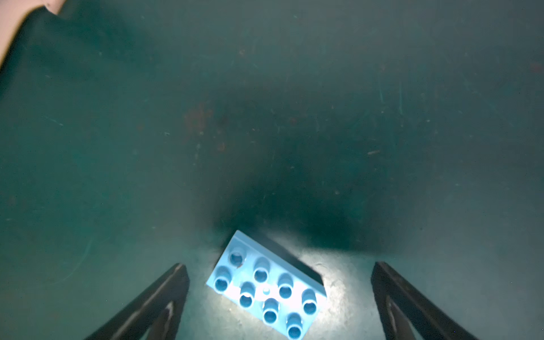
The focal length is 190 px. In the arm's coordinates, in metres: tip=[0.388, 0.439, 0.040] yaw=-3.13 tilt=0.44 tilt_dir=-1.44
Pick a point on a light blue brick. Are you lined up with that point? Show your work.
Light blue brick: at (266, 289)
Where the gripper would land: (276, 266)
Offset right in the picture ≈ -0.005 m
Offset up in the picture ≈ -0.012 m
Picture right, in the arm's axes = (cos(yaw), sin(yaw)) = (cos(-3.13), sin(-3.13)) = (-1.000, -0.012)
Picture up, in the arm's axes = (-sin(yaw), cos(yaw)) = (0.012, -1.000)
Move = offset right · picture right + offset up · picture up = -0.005 · (-1.000, -0.012) + (-0.012) · (0.012, -1.000) = (0.005, 0.012) m
Target = tip + move = (0.388, 0.439) + (0.005, 0.012) = (0.393, 0.451) m
Length of the move = √(0.005² + 0.012²) = 0.013 m
Lined up (within 0.02 m)? 0.013 < 0.02, so yes
